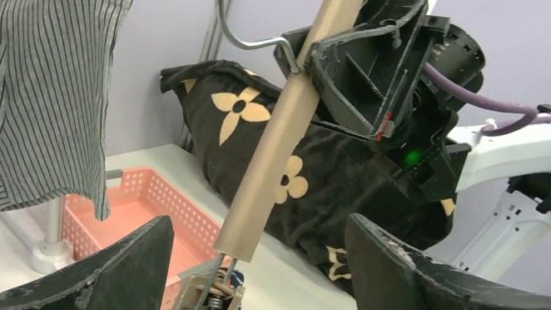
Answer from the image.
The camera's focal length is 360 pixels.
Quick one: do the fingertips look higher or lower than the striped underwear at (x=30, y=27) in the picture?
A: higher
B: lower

B

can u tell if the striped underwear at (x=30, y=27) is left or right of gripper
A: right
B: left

B

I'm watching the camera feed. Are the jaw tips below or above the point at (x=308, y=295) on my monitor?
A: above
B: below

A

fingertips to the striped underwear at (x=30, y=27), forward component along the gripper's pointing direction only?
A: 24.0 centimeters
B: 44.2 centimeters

A

